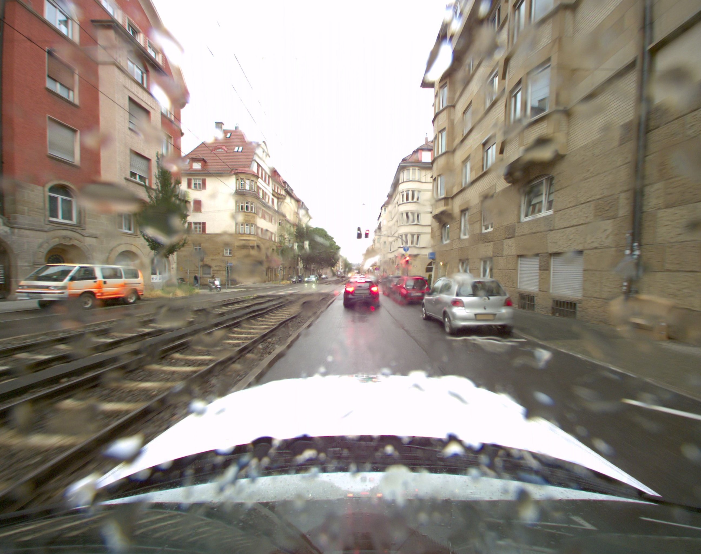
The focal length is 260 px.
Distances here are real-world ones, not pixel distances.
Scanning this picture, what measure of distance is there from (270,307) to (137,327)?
5.51m

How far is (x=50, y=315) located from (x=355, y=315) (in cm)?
1140

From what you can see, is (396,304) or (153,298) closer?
(396,304)

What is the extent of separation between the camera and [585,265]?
7824 millimetres

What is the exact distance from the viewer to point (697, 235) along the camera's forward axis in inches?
208

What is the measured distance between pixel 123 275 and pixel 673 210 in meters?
19.8

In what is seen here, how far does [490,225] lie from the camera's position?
13.9m

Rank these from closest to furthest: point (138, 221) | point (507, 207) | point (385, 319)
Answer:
point (385, 319), point (507, 207), point (138, 221)

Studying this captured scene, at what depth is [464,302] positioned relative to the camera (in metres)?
6.42

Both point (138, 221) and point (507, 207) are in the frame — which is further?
point (138, 221)

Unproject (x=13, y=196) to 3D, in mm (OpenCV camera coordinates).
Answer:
(-16215, -3702, 12438)

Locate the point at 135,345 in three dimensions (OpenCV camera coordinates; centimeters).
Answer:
(-464, 146, 554)

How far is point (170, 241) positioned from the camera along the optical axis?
1692cm

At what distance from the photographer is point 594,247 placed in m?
7.54

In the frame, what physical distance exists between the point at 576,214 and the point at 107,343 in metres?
12.8

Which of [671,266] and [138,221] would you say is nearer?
[671,266]

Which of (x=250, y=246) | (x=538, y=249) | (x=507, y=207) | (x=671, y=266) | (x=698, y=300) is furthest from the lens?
(x=250, y=246)

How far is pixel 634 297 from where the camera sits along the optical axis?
6.32 m

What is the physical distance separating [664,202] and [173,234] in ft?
72.7

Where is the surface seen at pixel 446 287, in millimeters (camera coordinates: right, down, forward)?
(2483, 329, 7139)

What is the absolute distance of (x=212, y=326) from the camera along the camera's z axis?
7941 mm

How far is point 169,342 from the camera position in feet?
20.3

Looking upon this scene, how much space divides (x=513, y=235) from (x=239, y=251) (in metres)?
37.1
